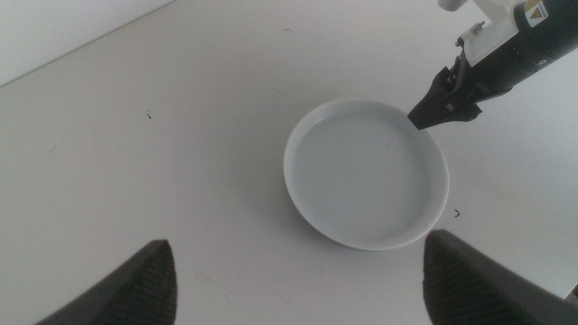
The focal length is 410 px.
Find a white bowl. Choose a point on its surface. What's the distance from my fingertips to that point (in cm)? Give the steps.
Where the fingertips would meet: at (302, 269), depth: about 11.9 cm
White bowl: at (366, 167), depth: about 48.9 cm
Ahead = object depth - fingertip depth = 48.9 - 11.9 = 37.0 cm
Right of the fingertips: about 8.9 cm
Down from the fingertips: about -2.5 cm
Straight-line distance = sqrt(ahead^2 + right^2 + down^2) = sqrt(37.0^2 + 8.9^2 + (-2.5)^2) = 38.1 cm
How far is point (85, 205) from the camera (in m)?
0.46
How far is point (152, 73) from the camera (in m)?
0.55
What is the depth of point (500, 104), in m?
0.55
